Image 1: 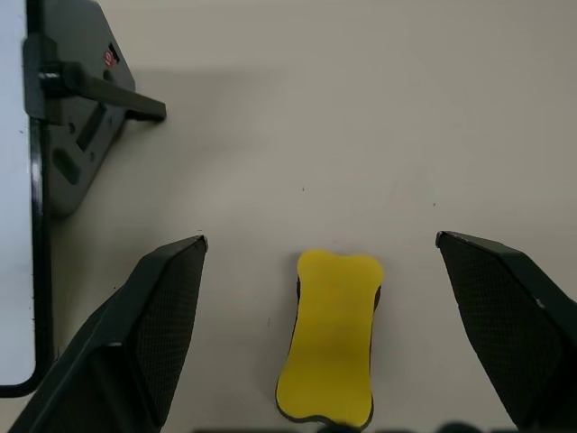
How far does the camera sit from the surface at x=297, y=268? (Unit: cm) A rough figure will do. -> 18 centimeters
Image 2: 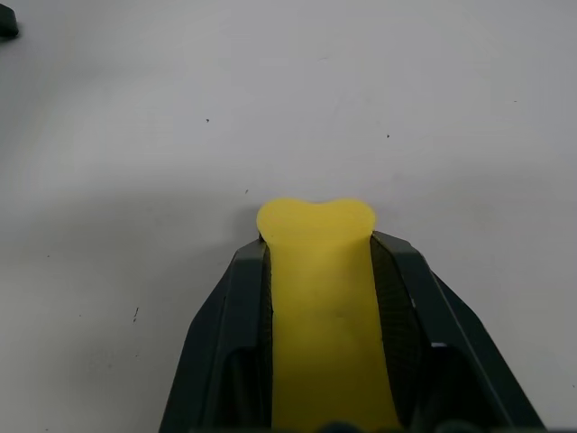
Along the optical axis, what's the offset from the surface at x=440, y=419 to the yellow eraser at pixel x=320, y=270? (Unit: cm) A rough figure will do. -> 3 centimeters
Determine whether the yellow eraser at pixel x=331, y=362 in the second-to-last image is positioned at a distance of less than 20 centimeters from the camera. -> yes
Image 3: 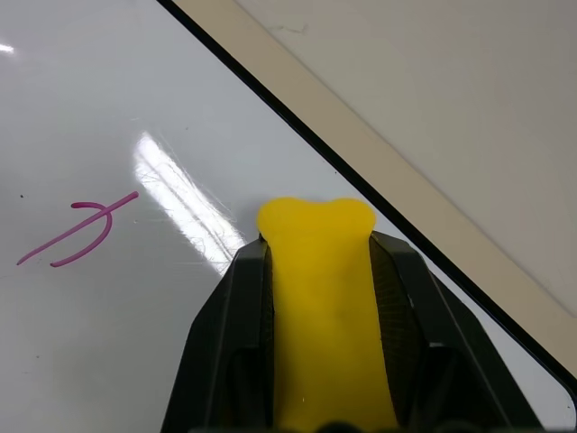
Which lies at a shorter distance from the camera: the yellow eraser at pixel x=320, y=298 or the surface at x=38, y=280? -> the yellow eraser at pixel x=320, y=298
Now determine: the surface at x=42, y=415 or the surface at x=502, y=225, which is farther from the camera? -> the surface at x=502, y=225
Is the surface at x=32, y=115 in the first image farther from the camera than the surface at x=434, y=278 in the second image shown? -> yes
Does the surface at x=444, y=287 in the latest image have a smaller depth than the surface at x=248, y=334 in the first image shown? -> yes
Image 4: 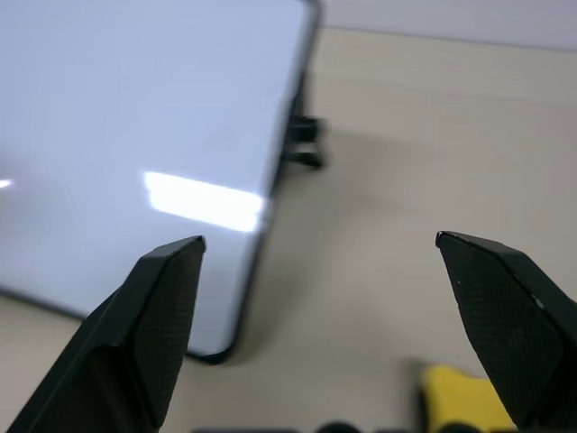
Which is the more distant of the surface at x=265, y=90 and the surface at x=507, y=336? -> the surface at x=265, y=90
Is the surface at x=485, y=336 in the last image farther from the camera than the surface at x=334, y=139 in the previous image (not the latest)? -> no
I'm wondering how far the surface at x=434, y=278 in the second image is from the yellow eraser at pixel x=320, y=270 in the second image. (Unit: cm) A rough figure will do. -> 3 centimeters
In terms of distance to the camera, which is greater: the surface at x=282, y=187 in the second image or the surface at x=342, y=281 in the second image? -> the surface at x=282, y=187 in the second image
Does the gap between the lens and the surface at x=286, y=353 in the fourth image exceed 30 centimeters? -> no
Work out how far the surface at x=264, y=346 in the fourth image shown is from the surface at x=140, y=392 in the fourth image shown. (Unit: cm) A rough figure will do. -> 13 centimeters
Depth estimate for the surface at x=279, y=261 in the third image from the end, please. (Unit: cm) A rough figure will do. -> 9 centimeters
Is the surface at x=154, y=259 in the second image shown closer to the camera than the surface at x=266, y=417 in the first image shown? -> yes
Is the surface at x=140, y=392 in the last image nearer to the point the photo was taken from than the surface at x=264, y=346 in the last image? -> yes
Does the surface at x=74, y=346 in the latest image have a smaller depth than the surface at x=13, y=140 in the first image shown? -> yes
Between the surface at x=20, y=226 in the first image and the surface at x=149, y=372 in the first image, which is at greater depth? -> the surface at x=20, y=226 in the first image
